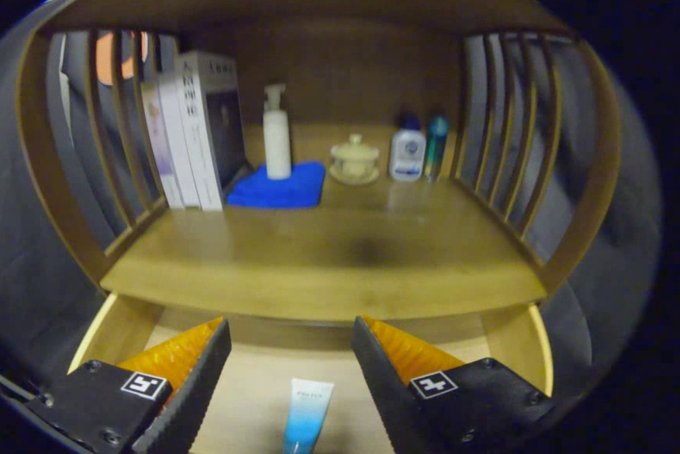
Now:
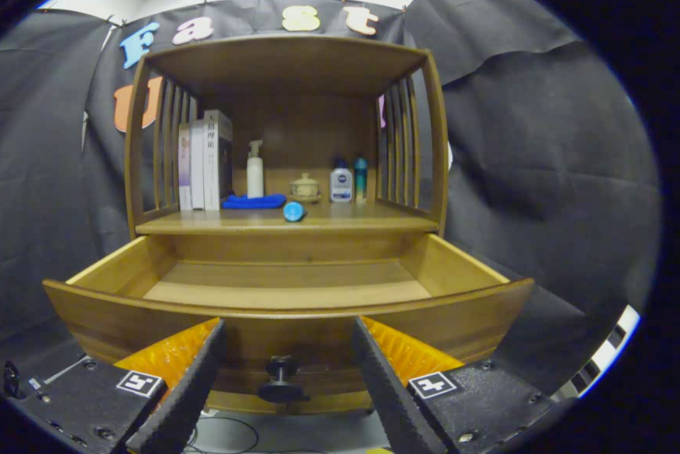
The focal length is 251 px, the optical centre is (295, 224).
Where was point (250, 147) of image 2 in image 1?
[266, 95]
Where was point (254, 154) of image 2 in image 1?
[273, 105]
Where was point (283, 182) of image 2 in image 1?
[321, 144]
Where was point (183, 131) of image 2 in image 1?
[148, 93]
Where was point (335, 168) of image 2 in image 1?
[401, 130]
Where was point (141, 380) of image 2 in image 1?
on the gripper
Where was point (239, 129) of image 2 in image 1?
[246, 69]
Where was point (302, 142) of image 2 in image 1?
[349, 86]
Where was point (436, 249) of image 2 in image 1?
[527, 332]
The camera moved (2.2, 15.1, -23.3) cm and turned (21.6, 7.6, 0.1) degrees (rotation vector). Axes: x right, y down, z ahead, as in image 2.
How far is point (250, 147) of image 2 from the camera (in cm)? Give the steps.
Same point in image 1: (266, 95)
Lens distortion: too large to triangulate
Estimated depth ≈ 69.8 cm
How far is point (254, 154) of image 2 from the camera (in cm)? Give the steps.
Same point in image 1: (273, 105)
Lens distortion: too large to triangulate
Estimated depth ≈ 67.2 cm
